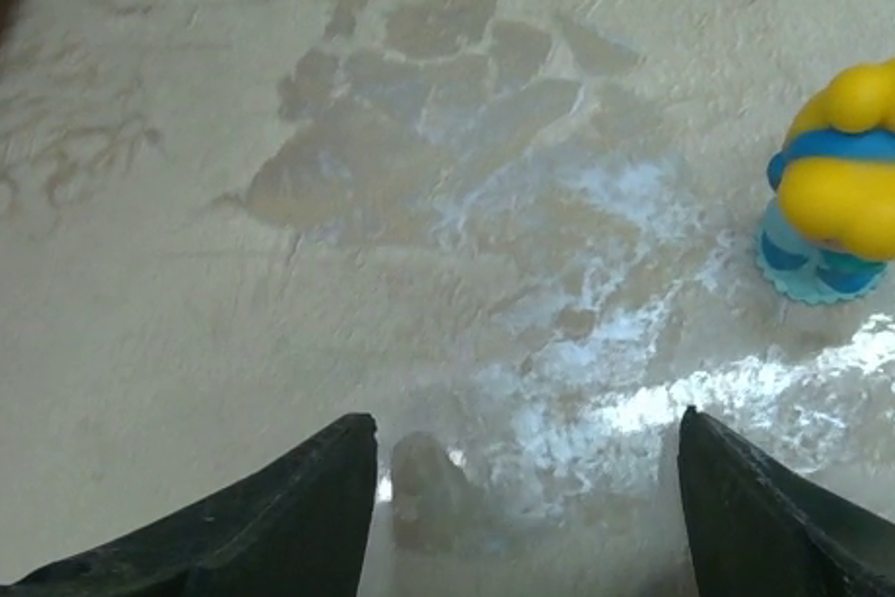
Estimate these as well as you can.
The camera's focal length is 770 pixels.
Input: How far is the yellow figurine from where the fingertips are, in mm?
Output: ~76 mm.
